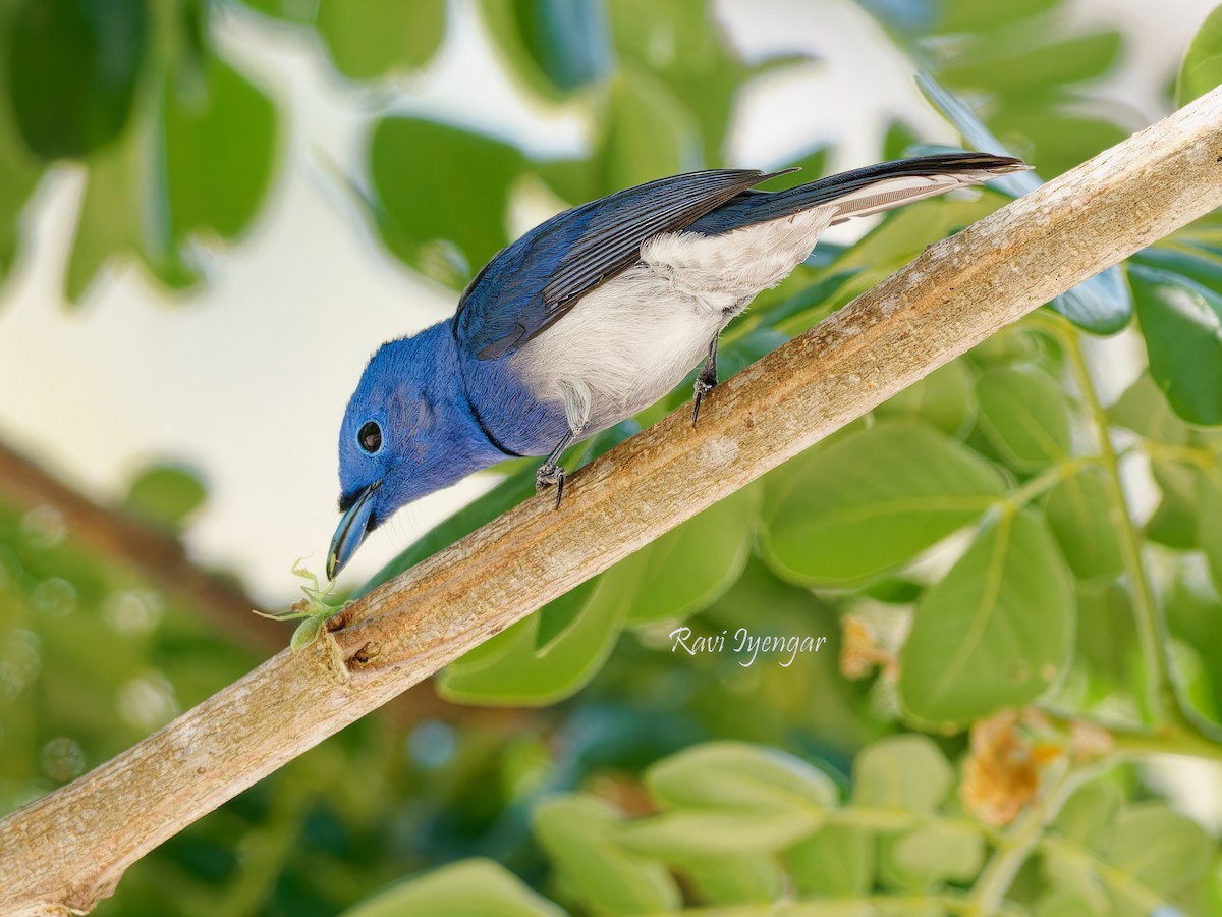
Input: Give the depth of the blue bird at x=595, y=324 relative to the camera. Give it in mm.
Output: The depth is 350 mm.
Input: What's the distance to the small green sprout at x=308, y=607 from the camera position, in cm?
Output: 33.1 cm, roughly.
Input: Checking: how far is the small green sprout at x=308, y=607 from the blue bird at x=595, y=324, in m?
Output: 0.079 m
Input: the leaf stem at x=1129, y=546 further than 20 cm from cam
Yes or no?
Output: yes
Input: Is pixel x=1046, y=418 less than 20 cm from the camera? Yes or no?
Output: no
